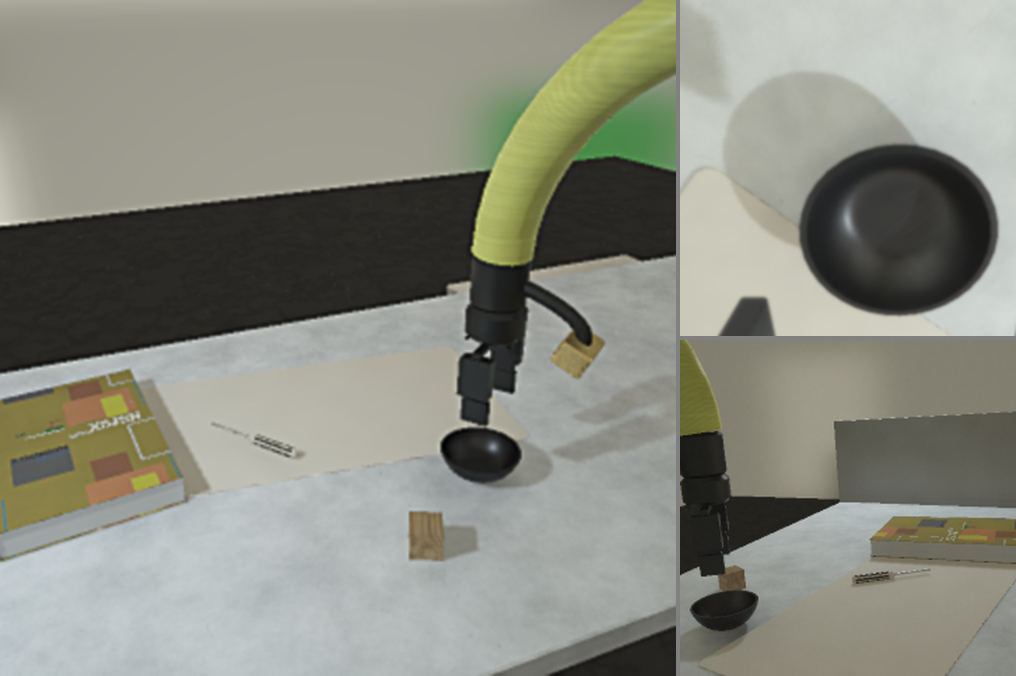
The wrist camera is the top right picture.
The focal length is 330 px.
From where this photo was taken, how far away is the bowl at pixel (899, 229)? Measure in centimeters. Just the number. 15.7
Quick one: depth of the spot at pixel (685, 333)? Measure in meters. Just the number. 0.199
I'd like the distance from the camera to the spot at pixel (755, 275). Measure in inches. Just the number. 7.1
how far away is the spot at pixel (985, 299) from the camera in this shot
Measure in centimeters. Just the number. 17.2
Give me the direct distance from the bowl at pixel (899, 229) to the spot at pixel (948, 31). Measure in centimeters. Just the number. 8.8
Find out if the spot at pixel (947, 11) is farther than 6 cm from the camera Yes.
